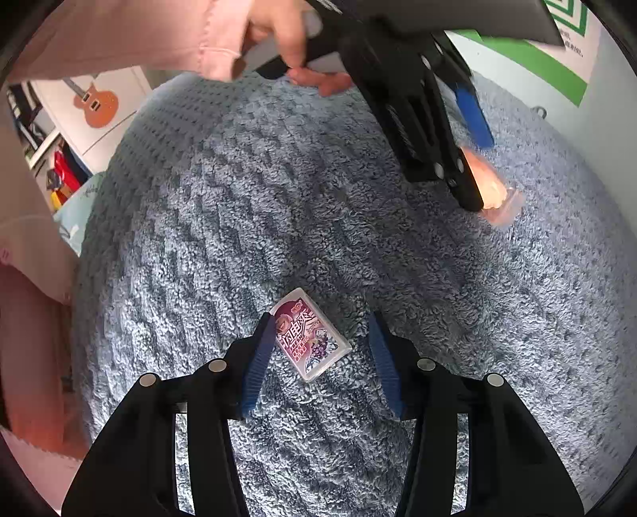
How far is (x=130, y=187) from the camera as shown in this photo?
187mm

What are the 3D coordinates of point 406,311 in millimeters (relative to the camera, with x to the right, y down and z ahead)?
(40, 25, 111)

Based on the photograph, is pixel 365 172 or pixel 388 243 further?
pixel 365 172

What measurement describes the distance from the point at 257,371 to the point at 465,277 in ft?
0.363

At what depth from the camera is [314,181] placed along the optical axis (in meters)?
0.152

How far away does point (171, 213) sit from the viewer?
0.508 ft

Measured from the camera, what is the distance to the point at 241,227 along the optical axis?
0.458 feet

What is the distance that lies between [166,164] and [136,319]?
0.499ft

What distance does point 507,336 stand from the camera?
9.5 cm

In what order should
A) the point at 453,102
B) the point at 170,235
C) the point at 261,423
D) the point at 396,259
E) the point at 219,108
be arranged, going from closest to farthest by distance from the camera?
1. the point at 261,423
2. the point at 396,259
3. the point at 170,235
4. the point at 453,102
5. the point at 219,108

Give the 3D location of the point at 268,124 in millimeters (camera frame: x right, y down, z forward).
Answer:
(-49, -121, 191)

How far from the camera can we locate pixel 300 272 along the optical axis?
125 mm

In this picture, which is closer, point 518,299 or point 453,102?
point 518,299

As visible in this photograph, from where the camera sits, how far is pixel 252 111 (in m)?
0.210

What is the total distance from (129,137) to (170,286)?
0.336 m

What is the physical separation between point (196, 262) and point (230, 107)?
0.659ft

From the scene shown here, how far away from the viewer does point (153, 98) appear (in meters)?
0.354
